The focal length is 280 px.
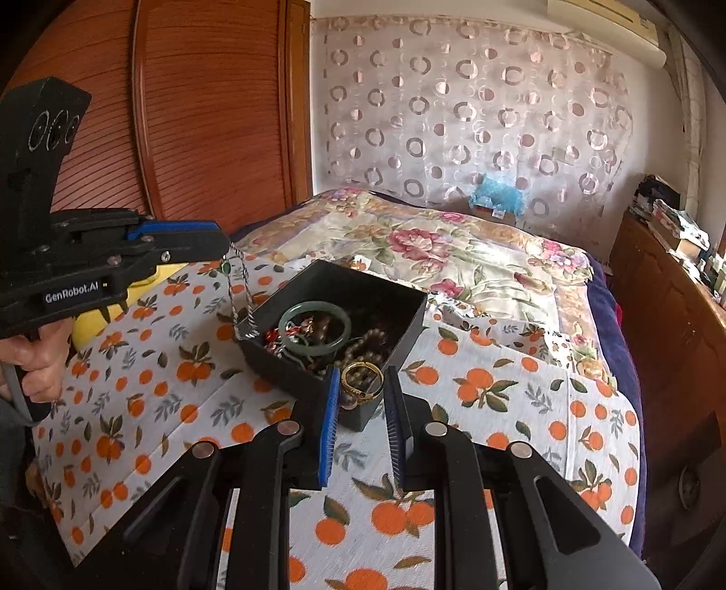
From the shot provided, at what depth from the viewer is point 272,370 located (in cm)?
22.0

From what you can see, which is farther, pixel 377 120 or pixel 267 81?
pixel 377 120

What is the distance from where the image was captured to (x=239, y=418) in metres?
0.215

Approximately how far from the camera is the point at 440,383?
0.245 meters

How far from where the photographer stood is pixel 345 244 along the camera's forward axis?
41.24 inches

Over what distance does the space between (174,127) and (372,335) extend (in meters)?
0.962

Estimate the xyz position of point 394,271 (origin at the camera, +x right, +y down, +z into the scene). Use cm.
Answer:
(10.4, -11.2, 89.8)

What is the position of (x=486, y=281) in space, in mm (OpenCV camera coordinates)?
(413, -81, 865)

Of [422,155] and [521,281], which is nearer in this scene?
[521,281]

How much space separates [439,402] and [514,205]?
1833 mm

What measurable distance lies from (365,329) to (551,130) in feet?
6.357

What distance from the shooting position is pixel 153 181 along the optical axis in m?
0.646

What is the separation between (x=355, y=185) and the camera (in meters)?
2.147

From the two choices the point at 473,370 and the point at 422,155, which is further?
the point at 422,155

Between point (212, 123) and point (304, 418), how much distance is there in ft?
3.663

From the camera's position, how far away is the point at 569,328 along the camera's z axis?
0.684 metres

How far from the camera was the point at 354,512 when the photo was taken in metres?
0.159

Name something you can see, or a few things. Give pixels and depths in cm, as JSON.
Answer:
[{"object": "orange-print cloth", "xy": [522, 400], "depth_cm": 22.3}, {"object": "bed", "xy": [454, 254], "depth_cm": 100.9}, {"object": "black jewelry box", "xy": [363, 291], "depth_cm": 28.5}]
